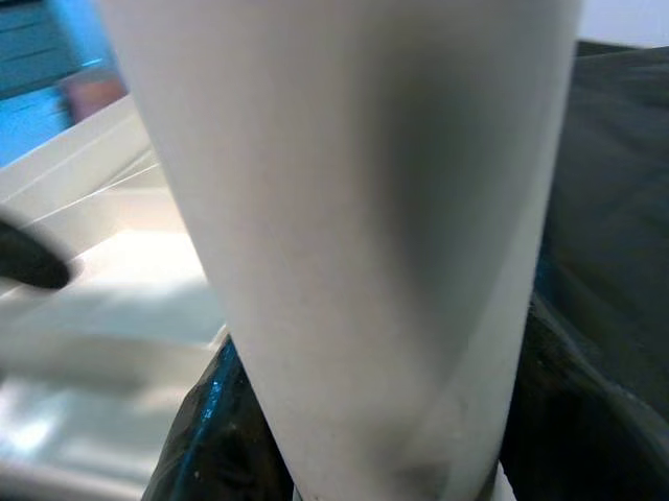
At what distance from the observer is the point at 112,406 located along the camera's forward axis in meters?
0.170

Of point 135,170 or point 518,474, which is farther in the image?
point 135,170

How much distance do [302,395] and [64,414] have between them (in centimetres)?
16.0

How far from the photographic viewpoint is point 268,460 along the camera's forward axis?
0.060 m

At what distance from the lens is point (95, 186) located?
0.272 metres

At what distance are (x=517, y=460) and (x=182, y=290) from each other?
19.2 cm

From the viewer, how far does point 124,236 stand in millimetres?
255

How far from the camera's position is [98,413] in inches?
6.60

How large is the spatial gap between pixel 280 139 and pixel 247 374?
0.035 m

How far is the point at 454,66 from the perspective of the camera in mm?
40

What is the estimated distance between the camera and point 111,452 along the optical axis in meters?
0.154

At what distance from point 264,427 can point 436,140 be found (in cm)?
4.5

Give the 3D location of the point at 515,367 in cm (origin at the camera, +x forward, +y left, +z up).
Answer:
(6.0, -2.6, -1.7)

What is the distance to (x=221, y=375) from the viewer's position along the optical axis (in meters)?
0.062

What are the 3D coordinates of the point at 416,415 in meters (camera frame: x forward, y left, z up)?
(0.053, -0.010, -0.021)

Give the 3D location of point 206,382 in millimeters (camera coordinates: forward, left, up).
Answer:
(63, 19, -20)

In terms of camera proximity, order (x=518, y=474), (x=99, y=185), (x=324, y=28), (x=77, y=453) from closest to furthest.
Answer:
1. (x=324, y=28)
2. (x=518, y=474)
3. (x=77, y=453)
4. (x=99, y=185)

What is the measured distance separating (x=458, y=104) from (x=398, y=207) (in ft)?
0.039

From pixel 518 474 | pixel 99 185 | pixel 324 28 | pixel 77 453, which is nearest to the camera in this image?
pixel 324 28

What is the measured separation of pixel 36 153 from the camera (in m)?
0.290

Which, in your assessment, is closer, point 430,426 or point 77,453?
point 430,426

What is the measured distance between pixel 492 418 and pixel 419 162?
0.038 m

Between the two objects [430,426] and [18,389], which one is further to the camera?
[18,389]
